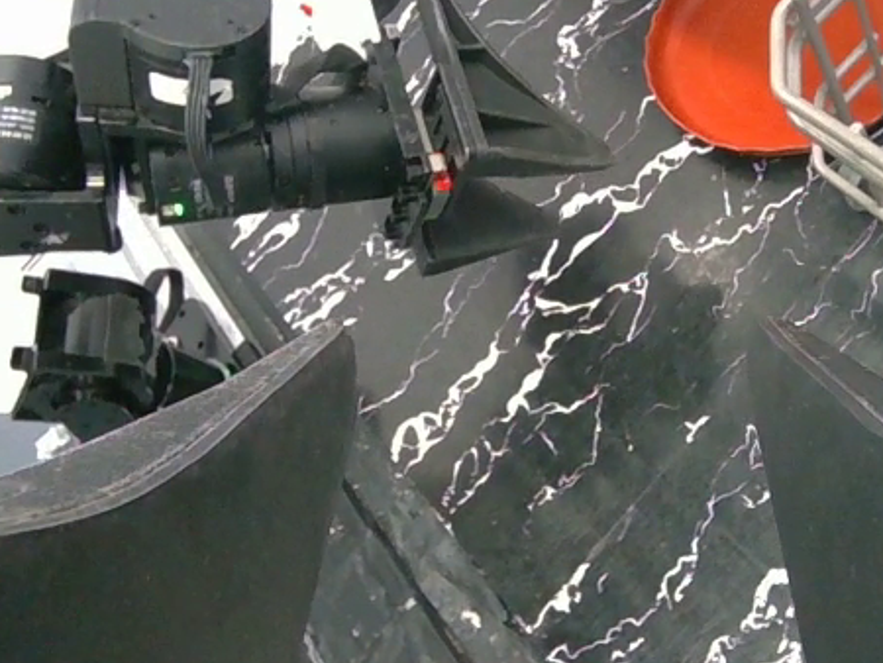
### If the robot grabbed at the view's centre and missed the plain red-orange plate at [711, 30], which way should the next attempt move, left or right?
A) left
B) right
B

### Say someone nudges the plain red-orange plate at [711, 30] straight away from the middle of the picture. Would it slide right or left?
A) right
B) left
A

